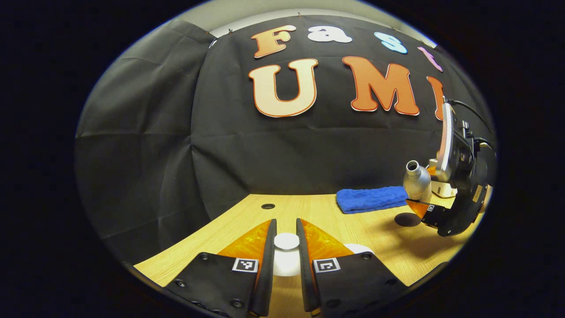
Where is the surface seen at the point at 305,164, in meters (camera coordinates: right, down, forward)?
(0.097, 0.015, 0.604)

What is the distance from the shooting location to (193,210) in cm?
55.7

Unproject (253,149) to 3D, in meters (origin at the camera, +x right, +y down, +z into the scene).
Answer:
(-0.135, -0.061, 0.619)

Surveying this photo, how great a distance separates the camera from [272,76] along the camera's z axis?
52.2cm

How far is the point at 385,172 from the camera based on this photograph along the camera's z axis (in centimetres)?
50.5

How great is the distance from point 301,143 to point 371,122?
0.315 meters

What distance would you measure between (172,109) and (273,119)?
0.473 metres

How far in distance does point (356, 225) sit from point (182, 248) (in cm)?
46.2

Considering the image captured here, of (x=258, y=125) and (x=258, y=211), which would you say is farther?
(x=258, y=125)

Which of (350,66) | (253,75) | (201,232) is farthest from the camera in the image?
(253,75)

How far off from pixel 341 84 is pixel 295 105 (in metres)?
0.224

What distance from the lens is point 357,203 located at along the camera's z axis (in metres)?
0.421

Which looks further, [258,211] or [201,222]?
[201,222]

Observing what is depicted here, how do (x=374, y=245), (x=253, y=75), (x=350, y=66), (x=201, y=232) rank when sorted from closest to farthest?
(x=374, y=245), (x=201, y=232), (x=350, y=66), (x=253, y=75)

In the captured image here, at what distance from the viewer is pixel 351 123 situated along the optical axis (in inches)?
19.58

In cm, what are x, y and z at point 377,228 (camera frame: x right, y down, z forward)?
(25.7, 20.5, 28.1)

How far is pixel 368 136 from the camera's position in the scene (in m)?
0.483

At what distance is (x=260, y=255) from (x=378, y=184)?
64.3cm

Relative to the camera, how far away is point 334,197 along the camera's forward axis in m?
0.581

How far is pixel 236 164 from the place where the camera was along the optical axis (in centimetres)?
64.5

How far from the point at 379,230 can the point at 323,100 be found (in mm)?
552

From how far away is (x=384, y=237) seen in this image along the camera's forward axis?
0.751 feet

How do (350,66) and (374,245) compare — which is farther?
(350,66)
